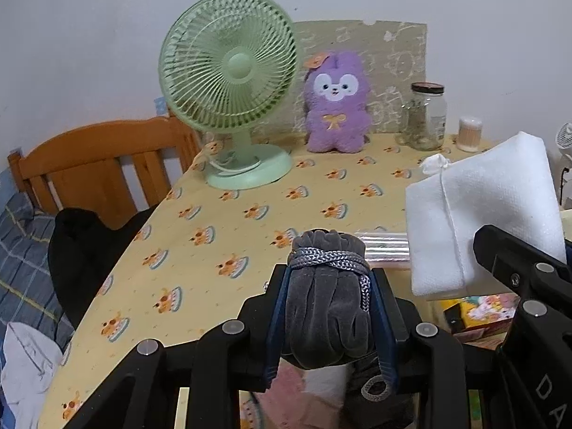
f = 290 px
### Which is closer to the camera if you compare the pink tissue pack and the grey velvet drawstring pouch? Answer in a sentence.
Comparing the pink tissue pack and the grey velvet drawstring pouch, the smaller distance from the camera belongs to the grey velvet drawstring pouch.

### How do the green desk fan and the small cotton-swab tub compare, which is closer to the camera? Answer in a sentence.
In the comparison between the green desk fan and the small cotton-swab tub, the closer to the camera is the green desk fan.

### Edge to edge, how wide is the purple plush toy, in millimeters? Answer in a sentence.
The true width of the purple plush toy is 133 mm.

### So how far away from us is the yellow table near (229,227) in this picture, in millimeters? Answer in a sentence.
From where the picture was taken, the yellow table is about 396 mm away.

